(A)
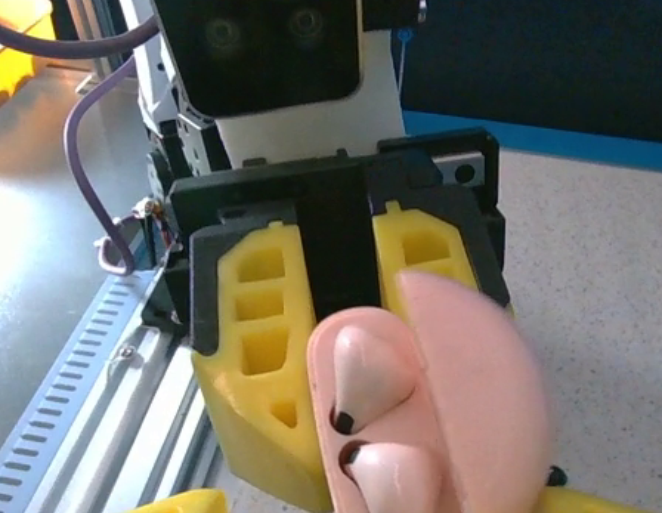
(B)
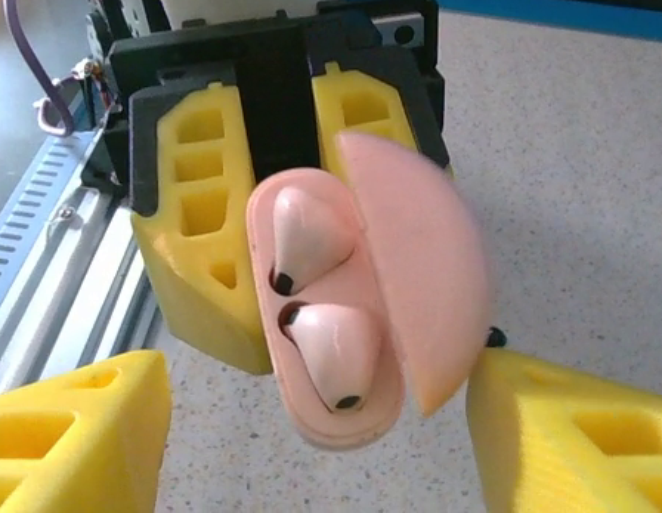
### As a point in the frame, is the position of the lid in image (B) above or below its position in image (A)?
above

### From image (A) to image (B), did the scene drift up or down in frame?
up

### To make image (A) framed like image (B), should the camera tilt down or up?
down

